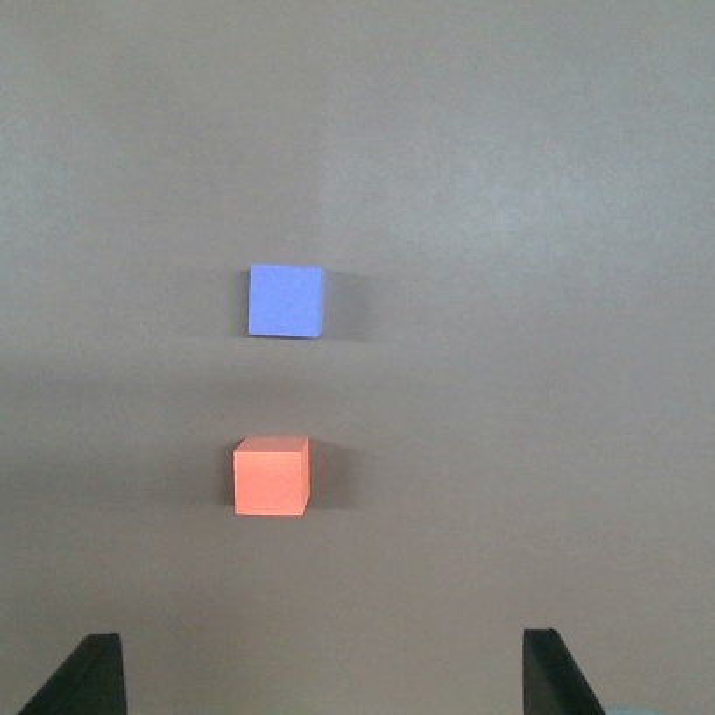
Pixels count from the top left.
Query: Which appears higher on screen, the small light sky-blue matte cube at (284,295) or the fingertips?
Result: The small light sky-blue matte cube at (284,295).
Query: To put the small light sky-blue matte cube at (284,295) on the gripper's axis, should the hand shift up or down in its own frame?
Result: Up.
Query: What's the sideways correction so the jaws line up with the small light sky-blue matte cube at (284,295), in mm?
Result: Left by 57 mm.
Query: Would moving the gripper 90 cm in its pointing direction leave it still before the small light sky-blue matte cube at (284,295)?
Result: No.
